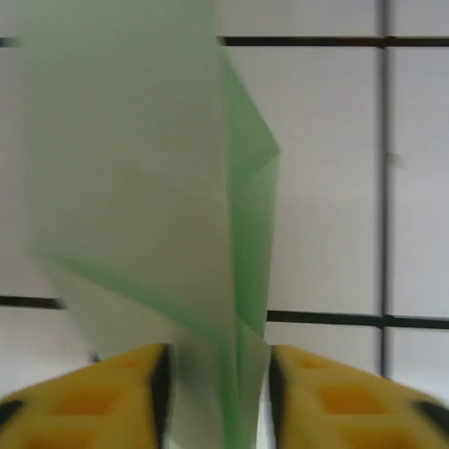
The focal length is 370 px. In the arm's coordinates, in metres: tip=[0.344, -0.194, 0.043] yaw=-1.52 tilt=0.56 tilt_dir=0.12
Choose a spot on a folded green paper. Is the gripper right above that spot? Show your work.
Folded green paper: pixel (140, 187)
Going straight down, the gripper lands at: (222, 336)
Gap right in the image ≈ -0.028 m
Gap up in the image ≈ 0.052 m
Image right, in the arm's axes = (cos(yaw), sin(yaw)) = (cos(-1.52), sin(-1.52)) = (0.051, -0.999)
Image up, in the arm's axes = (-sin(yaw), cos(yaw)) = (0.999, 0.051)
Move = gap right × image right + gap up × image up = -0.028 × (0.051, -0.999) + 0.052 × (0.999, 0.051) = (0.051, 0.031) m
Goal = tip + move = (0.344, -0.194) + (0.051, 0.031) = (0.395, -0.163) m
Length of the move = √(0.051² + 0.031²) = 0.060 m
Lined up (within 0.02 m)? 0.060 ≥ 0.02, so no
